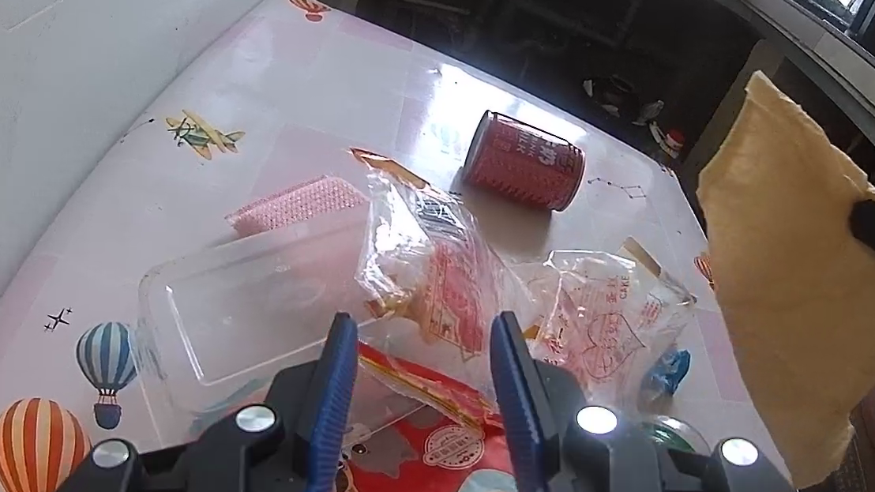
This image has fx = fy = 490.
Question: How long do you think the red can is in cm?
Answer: ~9.6 centimeters.

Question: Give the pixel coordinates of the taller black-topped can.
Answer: Not in view.

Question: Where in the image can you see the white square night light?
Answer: Not in frame.

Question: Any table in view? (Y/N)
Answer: Y.

